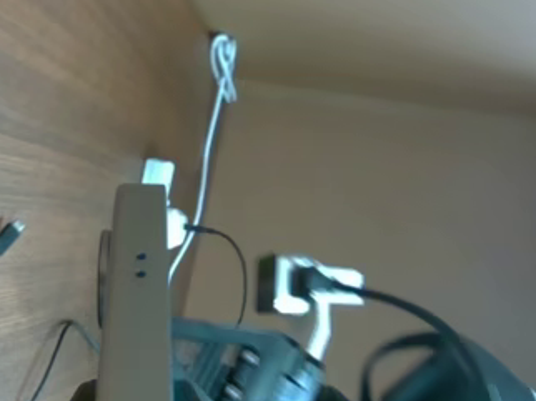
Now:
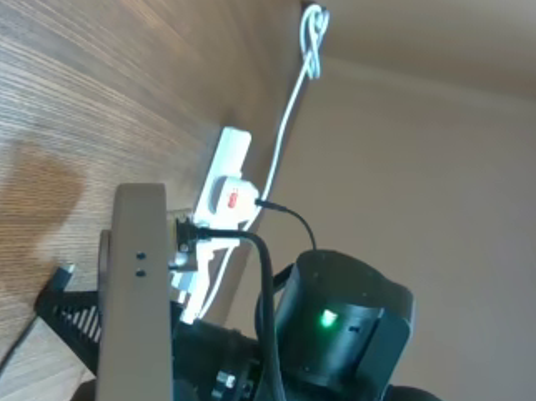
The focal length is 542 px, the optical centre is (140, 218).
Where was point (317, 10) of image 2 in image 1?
[224, 40]
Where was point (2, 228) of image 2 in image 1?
out of view
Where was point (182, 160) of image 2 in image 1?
[107, 197]
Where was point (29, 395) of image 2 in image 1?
out of view
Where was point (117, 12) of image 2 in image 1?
[21, 72]
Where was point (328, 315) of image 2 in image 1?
moved
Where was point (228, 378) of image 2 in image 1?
out of view
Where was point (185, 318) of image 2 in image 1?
hidden
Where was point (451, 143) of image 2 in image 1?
[364, 150]
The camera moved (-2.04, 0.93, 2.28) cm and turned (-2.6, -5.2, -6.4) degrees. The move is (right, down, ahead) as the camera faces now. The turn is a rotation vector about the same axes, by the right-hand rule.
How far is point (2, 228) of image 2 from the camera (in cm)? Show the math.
Same point in image 1: out of view, so can't triangulate
Depth ~ 32.0 cm
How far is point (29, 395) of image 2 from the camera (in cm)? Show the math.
Same point in image 1: out of view, so can't triangulate
Depth ~ 41.9 cm
